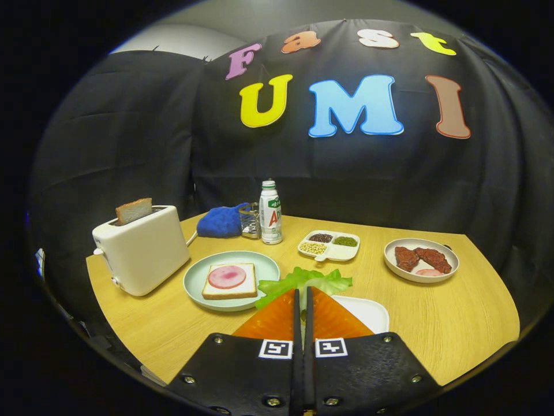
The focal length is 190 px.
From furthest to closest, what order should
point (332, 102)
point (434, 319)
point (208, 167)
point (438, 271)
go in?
point (208, 167), point (332, 102), point (438, 271), point (434, 319)

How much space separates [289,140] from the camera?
73.9 cm

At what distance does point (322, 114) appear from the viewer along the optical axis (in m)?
0.627

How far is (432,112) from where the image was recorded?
38.9 cm

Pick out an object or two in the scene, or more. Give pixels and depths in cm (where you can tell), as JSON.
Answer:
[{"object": "small divided dish", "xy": [329, 245], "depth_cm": 49.7}, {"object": "leafy greens", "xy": [303, 282]}, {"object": "blue cloth", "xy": [221, 222], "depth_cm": 63.7}, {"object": "small glass", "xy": [250, 223]}, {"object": "wooden counter", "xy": [450, 330]}, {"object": "white bottle", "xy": [270, 212], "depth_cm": 53.6}]

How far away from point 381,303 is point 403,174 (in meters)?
0.483

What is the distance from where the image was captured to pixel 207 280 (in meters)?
0.352

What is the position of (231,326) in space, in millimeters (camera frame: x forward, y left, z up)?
(242, 83, -215)

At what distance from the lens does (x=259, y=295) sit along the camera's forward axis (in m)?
0.316

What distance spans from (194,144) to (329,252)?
1.125 metres

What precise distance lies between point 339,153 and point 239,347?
686 mm

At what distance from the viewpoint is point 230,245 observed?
578 mm

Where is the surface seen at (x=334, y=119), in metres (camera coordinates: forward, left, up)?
(0.605, -0.201, 0.380)

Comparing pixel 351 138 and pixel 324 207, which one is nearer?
pixel 351 138

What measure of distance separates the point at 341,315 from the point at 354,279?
306mm

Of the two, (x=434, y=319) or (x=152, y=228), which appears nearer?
(x=434, y=319)

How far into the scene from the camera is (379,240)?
0.513 m

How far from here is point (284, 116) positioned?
2.387 ft
